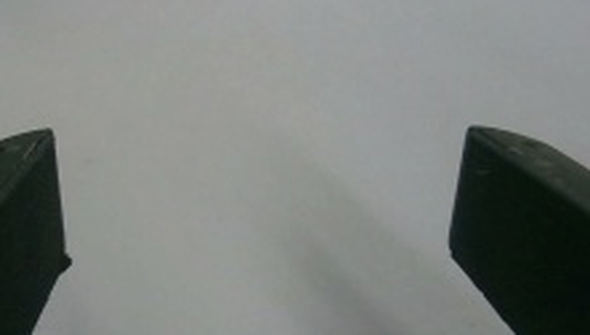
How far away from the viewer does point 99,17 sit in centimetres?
24.2

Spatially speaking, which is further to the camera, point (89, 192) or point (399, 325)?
point (89, 192)

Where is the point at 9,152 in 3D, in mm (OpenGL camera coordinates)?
(-47, 2, -89)

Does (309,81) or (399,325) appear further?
(309,81)

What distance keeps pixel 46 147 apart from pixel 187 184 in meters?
0.094

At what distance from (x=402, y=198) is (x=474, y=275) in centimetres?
6.7

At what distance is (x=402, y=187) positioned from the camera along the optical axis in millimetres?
173

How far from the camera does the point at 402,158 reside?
0.178m

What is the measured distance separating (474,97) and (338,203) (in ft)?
0.176

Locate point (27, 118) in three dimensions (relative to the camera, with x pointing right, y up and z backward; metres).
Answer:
(-0.106, 0.020, -0.218)

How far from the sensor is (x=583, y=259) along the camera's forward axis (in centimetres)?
8.0

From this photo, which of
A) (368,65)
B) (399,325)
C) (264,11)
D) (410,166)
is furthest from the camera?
(264,11)

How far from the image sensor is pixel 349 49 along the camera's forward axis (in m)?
0.205

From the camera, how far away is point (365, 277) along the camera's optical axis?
160mm

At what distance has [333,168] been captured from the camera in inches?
7.11

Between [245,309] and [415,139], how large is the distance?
0.236 feet

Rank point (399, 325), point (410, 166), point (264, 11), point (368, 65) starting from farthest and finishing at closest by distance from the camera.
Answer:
point (264, 11), point (368, 65), point (410, 166), point (399, 325)

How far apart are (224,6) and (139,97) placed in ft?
0.168

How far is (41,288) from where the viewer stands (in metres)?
0.089

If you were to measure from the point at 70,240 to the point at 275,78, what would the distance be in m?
0.089

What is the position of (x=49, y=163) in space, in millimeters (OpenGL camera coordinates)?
(-42, 1, -95)

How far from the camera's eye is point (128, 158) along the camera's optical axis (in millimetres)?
198
